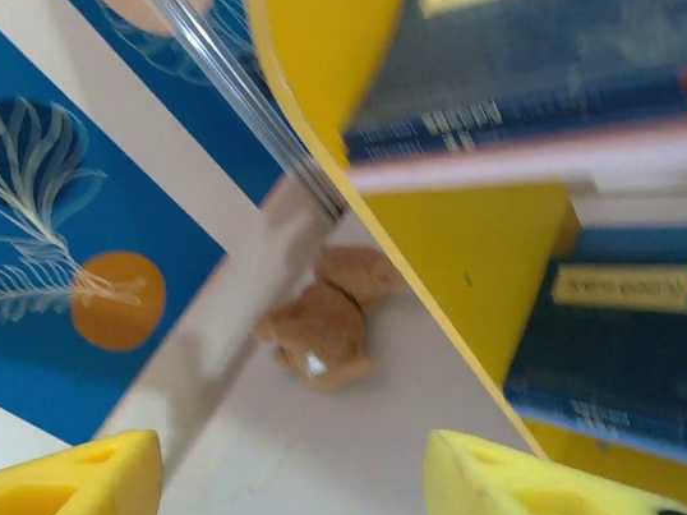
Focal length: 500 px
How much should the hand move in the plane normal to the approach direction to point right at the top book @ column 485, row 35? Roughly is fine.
The alignment correction needed for the top book @ column 485, row 35 in the gripper frame is 9 cm to the right and 7 cm up.

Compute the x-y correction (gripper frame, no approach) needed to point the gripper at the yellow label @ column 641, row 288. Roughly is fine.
The sideways and vertical offset from the gripper's axis to the yellow label @ column 641, row 288 is 26 cm to the right and 10 cm down.

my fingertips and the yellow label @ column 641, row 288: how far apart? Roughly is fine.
Distance from the fingertips to the yellow label @ column 641, row 288: 39 cm.

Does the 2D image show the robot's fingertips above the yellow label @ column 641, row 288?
No.

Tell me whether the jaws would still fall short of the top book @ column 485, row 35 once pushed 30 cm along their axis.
no

